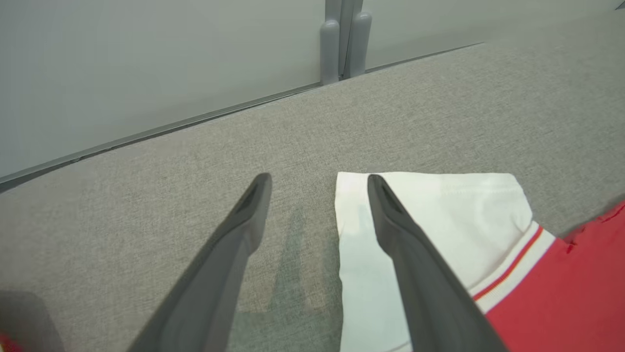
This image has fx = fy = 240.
nearer the camera? the spot at [432, 44] or the spot at [77, 297]
Answer: Pretty sure it's the spot at [77, 297].
How much distance lies between the spot at [523, 140] and the spot at [487, 305], point to point?
Answer: I'd say 139 mm.
Note to self: check how much farther the spot at [108, 44] is from the camera than the spot at [523, 140].
Answer: Roughly 161 mm farther from the camera.
I need to know: is the spot at [260, 145] nearer the camera than the spot at [487, 305] is? Reply YES or NO.
Answer: NO
camera to the spot at [341, 69] distance pls
Answer: Looks like 556 mm.
Estimate the real-world distance between the spot at [260, 145] and the spot at [108, 44].
Answer: Approximately 357 mm.
What's the 3D distance the spot at [341, 69] to the spot at [77, 297]?
Answer: About 564 mm apart.
